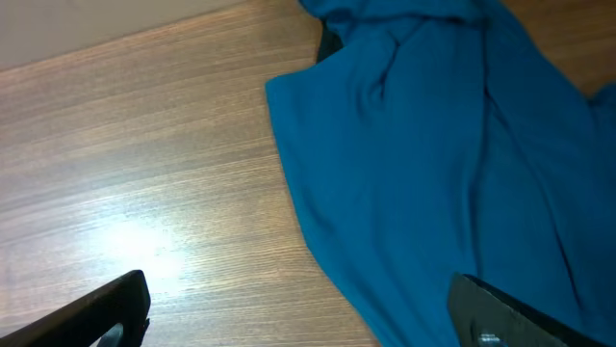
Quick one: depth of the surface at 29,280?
40.0 centimetres
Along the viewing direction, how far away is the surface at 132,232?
39.2 centimetres
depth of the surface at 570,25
36.6 centimetres
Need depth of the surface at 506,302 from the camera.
7.2 centimetres
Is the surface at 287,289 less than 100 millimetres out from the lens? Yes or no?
No
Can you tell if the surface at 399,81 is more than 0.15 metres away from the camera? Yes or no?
Yes
